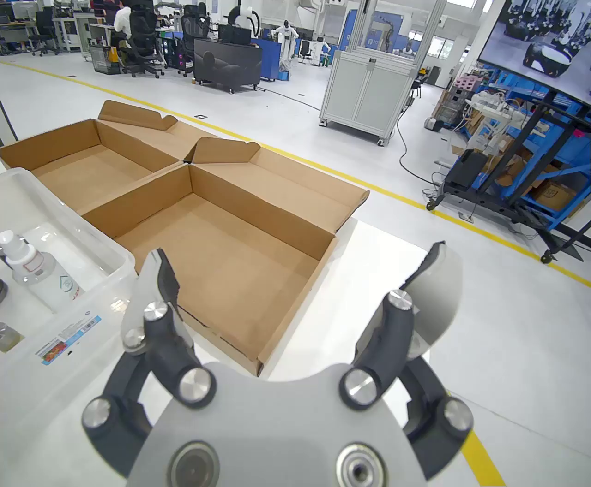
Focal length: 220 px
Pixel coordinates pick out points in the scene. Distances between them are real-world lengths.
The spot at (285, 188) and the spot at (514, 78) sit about 483.4 centimetres from each other.
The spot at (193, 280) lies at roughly 33.7 centimetres from the camera.
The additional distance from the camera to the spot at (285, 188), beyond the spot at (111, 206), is 15.7 centimetres.
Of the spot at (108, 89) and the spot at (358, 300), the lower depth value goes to the spot at (358, 300).
